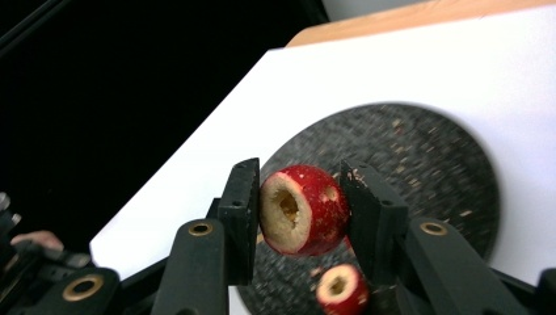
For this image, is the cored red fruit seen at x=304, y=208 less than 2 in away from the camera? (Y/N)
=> N
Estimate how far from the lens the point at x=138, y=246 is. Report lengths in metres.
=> 0.407 m
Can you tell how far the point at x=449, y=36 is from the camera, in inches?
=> 11.8 in
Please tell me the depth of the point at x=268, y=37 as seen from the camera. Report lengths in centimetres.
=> 115.8 cm
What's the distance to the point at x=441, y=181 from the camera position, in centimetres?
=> 18.9 cm
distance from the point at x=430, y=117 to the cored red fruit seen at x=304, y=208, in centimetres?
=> 18.0 cm
